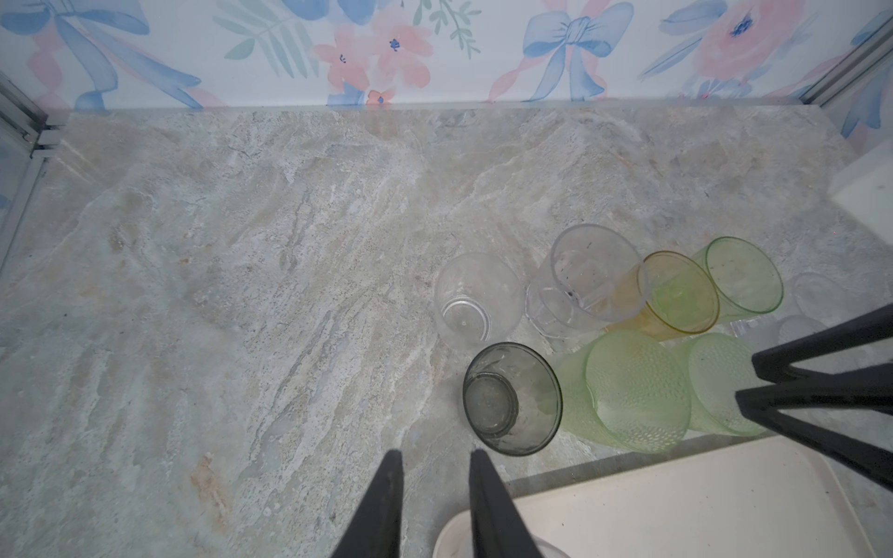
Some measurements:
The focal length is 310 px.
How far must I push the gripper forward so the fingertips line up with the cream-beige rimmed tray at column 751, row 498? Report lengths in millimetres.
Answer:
111 mm
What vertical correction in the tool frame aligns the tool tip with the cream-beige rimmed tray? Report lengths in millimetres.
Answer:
down 207 mm
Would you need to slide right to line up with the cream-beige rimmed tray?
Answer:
yes
